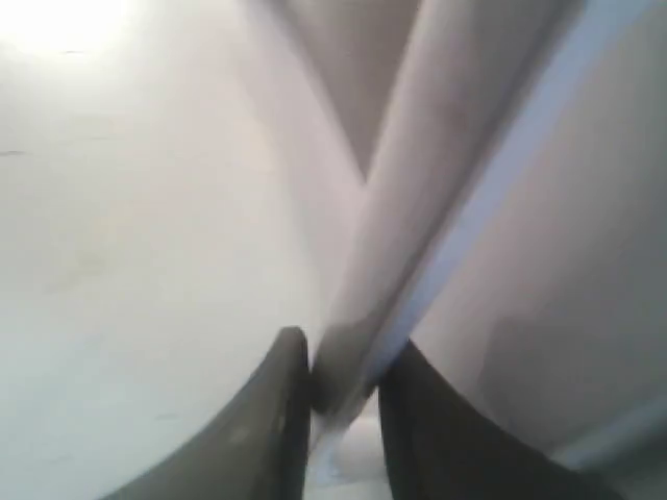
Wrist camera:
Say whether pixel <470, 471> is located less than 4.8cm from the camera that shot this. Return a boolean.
False
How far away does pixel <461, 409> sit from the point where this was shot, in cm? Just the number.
8.3
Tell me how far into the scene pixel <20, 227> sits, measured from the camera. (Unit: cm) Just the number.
24.7
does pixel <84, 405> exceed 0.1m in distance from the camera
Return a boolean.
True
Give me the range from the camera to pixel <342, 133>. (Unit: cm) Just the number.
34.1
